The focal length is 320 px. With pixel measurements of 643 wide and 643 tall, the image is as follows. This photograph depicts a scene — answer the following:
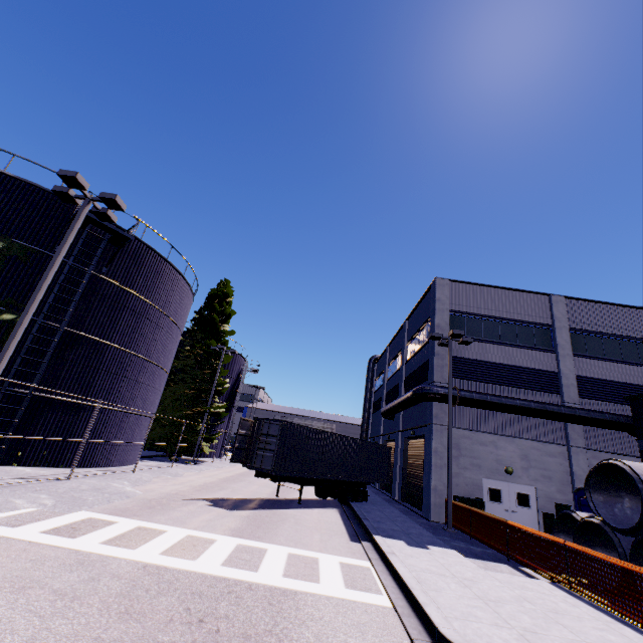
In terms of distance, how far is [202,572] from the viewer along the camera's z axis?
262 inches

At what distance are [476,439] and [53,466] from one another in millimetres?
21819

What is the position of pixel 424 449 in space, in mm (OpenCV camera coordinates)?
(6506, 8093, 20312)

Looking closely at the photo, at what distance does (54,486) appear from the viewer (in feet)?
36.8

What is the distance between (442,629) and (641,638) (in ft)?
15.0

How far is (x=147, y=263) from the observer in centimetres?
1908

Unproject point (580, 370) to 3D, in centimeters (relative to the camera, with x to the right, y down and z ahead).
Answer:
(1668, 314, 2073)

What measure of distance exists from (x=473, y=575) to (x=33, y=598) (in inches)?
376

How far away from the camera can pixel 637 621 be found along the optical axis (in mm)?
6898

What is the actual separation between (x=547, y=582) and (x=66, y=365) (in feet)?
66.2

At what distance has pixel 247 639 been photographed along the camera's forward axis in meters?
4.66

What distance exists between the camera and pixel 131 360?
59.9 feet

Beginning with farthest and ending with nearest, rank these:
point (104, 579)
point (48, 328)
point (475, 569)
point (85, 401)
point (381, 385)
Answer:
1. point (381, 385)
2. point (85, 401)
3. point (48, 328)
4. point (475, 569)
5. point (104, 579)

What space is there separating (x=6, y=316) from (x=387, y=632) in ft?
57.3

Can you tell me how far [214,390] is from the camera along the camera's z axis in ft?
97.7

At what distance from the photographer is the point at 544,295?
893 inches

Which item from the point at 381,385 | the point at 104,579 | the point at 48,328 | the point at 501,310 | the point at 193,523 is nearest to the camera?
the point at 104,579

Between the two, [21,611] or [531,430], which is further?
[531,430]

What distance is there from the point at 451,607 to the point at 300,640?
3276 mm

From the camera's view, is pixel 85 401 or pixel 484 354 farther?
pixel 484 354

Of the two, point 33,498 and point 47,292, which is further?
point 47,292

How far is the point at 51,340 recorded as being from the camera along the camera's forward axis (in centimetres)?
1461

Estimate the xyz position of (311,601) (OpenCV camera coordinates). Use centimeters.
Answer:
(-18, 537, 618)
